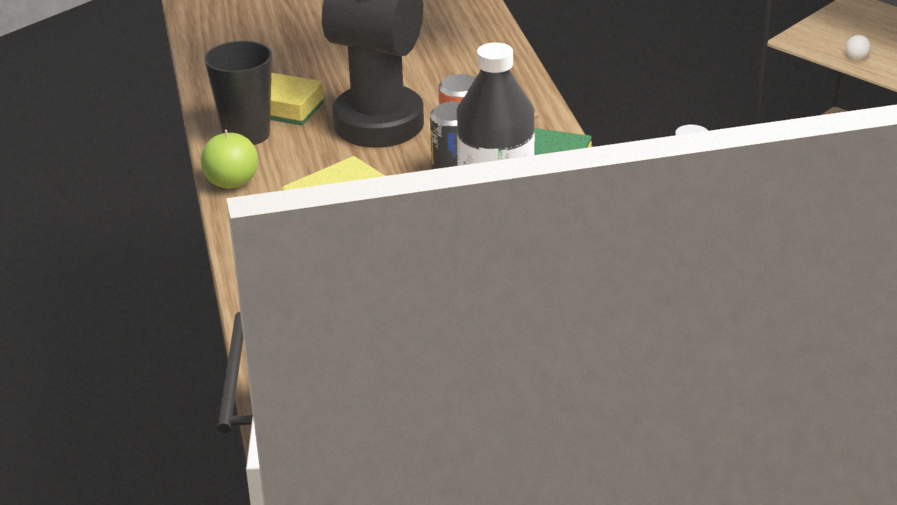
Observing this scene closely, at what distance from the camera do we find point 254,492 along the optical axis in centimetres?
122.3

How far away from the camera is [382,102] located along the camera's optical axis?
1971 millimetres

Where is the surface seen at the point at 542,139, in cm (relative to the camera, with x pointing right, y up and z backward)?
(11.7, 14.0, -192.7)

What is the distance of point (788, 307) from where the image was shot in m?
0.935

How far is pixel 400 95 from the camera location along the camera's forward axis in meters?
1.985

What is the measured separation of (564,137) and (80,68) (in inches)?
85.31

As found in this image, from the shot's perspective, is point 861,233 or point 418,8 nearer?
point 861,233

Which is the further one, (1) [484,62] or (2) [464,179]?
(1) [484,62]

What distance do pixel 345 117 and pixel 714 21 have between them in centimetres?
216.3

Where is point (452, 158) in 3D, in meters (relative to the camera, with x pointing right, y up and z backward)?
(0.004, 0.109, -1.787)

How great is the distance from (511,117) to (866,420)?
17.87 inches

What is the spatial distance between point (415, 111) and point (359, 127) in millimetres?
77

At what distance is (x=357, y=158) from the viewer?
74.70 inches

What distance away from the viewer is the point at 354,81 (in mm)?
1964

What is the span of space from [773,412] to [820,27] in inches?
76.64

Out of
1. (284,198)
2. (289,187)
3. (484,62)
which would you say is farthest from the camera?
(289,187)

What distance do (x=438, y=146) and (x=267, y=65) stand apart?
0.287 m

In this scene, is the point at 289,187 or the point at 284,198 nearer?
the point at 284,198

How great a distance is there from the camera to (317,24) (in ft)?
7.481

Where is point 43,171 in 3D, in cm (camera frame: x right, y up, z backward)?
(-88.9, 17.8, -340.4)

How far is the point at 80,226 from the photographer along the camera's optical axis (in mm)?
3217

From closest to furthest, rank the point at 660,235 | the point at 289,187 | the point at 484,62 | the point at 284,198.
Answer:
the point at 284,198, the point at 660,235, the point at 484,62, the point at 289,187

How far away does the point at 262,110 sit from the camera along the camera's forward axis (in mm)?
1971
